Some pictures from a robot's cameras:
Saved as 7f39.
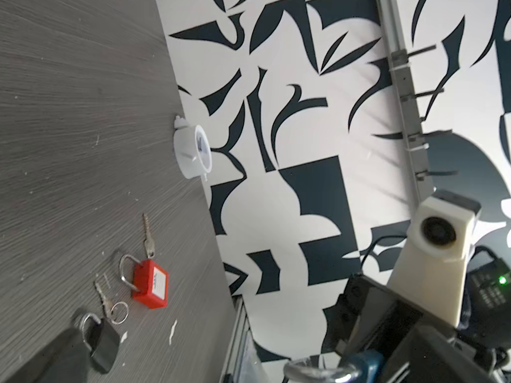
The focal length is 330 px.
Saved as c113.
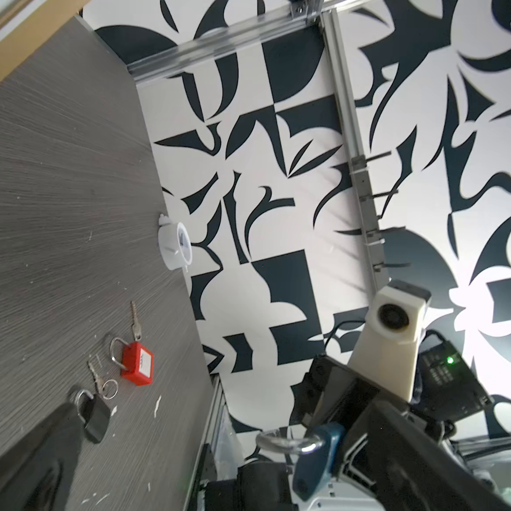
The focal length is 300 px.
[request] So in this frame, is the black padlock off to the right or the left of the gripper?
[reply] left
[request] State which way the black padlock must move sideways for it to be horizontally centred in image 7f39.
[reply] right
